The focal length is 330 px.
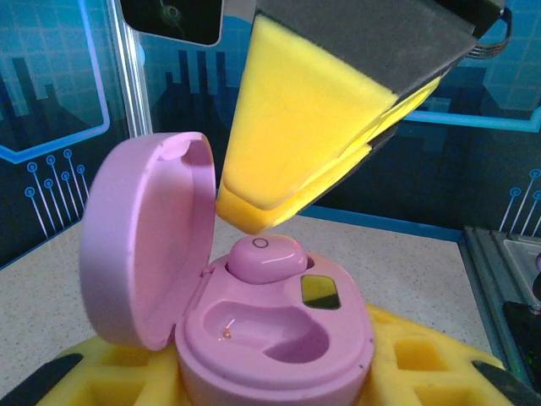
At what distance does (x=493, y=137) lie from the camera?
56.3 centimetres

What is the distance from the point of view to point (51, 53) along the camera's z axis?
56.0 centimetres

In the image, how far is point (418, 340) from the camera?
0.215 ft

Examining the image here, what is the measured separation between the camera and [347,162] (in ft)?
0.38

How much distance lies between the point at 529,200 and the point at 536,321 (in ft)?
0.85

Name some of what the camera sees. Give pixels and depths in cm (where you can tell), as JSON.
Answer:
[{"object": "purple charging case", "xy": [279, 338], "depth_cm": 6.3}, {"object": "lid", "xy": [144, 245]}]

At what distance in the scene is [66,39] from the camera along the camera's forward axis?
0.58 metres

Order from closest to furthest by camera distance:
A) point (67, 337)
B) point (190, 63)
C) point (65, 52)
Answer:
point (67, 337) < point (65, 52) < point (190, 63)

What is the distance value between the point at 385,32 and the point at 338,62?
0.58 inches

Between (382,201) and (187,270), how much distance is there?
0.65m

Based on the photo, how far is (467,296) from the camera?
47.7 centimetres

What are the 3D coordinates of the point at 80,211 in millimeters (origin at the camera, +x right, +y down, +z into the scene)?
(-392, 19, 674)

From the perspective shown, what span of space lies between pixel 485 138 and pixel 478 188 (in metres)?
0.10

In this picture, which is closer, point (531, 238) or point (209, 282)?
point (209, 282)

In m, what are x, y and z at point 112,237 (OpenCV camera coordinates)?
(-0.022, 0.005, 0.045)

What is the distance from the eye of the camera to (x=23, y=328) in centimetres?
41.4

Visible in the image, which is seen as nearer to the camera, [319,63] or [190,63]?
[319,63]

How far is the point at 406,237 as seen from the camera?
0.61 metres
